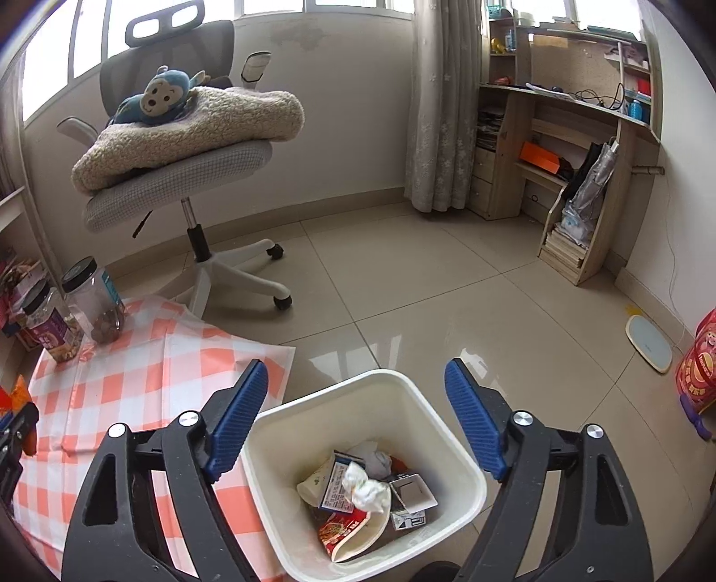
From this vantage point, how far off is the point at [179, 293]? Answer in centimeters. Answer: 77.7 centimeters from the camera.
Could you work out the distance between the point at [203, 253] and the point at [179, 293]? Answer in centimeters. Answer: Approximately 16.7 centimeters.
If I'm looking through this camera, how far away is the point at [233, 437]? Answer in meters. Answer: 0.077 meters from the camera.
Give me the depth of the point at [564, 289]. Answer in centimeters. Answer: 86.2 centimeters from the camera.
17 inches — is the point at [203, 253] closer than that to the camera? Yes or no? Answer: No
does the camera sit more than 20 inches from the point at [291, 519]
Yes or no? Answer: No
